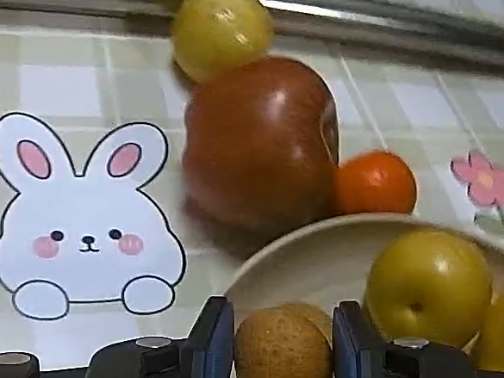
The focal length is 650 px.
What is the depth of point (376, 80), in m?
0.36
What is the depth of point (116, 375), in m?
0.10
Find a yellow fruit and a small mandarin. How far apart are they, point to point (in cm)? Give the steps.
Yellow fruit: pixel (221, 32), depth ≈ 28.3 cm
Small mandarin: pixel (374, 182), depth ≈ 25.5 cm
Offset in the image plane ≈ 9.1 cm
Depth offset = 28.3 - 25.5 = 2.8 cm
Distance = √(offset in the image plane² + depth offset²) = √(9.1² + 2.8²) = 9.5 cm
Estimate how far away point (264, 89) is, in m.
0.23
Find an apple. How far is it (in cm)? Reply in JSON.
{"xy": [262, 151], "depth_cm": 22.1}
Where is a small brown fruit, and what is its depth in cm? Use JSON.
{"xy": [281, 360], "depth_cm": 14.1}
